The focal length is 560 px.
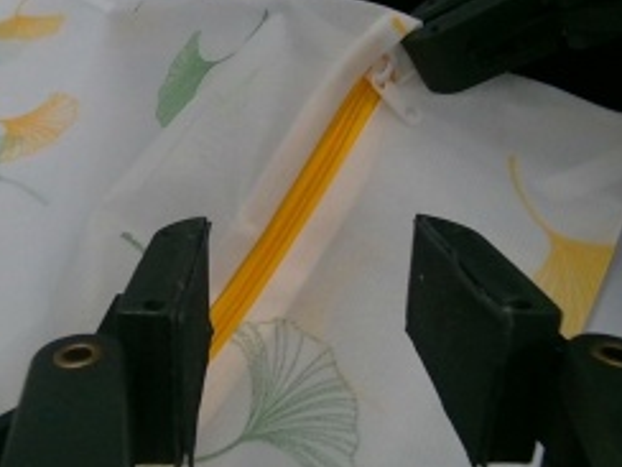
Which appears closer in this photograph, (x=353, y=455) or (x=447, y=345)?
(x=447, y=345)

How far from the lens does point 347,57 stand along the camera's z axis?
168mm

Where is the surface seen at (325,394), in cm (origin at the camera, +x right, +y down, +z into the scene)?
(0.4, 4.8, 16.8)

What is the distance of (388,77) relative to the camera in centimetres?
17.9

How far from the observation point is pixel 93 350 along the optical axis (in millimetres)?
67

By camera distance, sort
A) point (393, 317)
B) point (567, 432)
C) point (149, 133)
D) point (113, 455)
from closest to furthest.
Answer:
point (113, 455), point (567, 432), point (393, 317), point (149, 133)

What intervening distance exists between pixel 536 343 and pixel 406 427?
0.100 m

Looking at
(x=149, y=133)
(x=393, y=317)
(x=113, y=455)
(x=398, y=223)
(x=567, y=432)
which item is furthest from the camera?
(x=149, y=133)

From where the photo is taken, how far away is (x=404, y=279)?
0.659 feet

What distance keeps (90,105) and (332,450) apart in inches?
7.64

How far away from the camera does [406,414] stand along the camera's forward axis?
0.549 ft

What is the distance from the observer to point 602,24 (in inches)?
5.84

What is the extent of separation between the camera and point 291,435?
158 millimetres

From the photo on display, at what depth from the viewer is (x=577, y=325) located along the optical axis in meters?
0.195

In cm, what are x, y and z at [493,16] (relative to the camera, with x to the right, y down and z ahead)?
(5.0, -6.0, 15.8)

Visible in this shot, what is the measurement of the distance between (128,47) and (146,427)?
27.0cm

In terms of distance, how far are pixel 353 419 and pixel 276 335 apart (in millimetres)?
35

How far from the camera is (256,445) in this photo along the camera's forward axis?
0.155 m

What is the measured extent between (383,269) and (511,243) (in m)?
0.050

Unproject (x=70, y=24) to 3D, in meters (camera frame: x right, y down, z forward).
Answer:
(-0.141, -0.122, 0.309)

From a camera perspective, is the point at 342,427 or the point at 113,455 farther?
the point at 342,427

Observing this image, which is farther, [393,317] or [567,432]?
[393,317]
